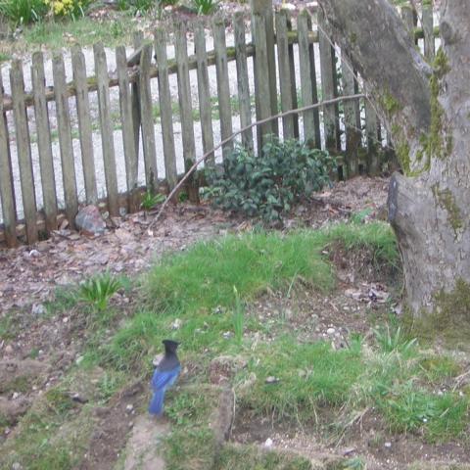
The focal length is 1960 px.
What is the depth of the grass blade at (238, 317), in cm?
740.0
